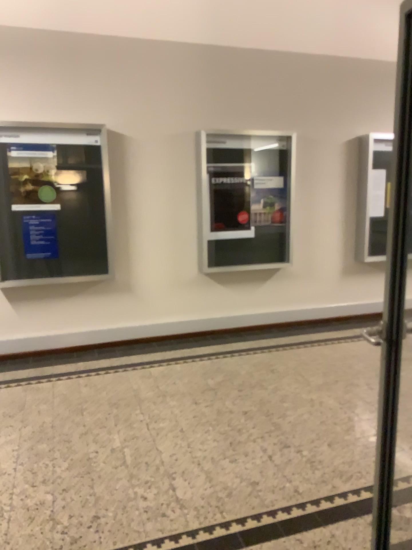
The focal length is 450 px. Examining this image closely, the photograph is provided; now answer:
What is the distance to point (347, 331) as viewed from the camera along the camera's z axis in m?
4.93

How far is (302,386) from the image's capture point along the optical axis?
11.8 feet

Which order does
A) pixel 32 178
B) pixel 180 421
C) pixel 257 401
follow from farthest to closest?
pixel 32 178 > pixel 257 401 > pixel 180 421

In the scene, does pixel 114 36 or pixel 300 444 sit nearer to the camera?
pixel 300 444

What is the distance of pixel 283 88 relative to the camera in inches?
194

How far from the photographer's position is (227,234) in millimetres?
4871

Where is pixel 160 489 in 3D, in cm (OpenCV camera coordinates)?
(-23, 116, 235)

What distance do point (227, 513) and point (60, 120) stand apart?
365 cm

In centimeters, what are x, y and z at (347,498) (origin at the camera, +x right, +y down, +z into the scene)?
(72, 116, 226)

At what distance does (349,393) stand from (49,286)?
9.62 feet

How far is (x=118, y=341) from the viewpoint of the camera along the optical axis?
4.71m

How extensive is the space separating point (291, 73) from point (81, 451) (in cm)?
431

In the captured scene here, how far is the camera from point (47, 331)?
173 inches

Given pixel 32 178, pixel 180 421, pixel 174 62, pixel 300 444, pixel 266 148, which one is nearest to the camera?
pixel 300 444

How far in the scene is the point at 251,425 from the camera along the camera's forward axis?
3.00 m

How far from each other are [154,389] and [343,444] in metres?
1.53

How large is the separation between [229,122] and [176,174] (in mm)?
812

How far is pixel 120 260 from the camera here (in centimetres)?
463

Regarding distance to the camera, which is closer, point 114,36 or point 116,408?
point 116,408

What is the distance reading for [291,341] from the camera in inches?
185

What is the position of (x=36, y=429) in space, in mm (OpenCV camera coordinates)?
(-1115, 1062, 2959)

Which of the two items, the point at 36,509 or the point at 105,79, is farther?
the point at 105,79

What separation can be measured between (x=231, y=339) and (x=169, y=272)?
0.98m
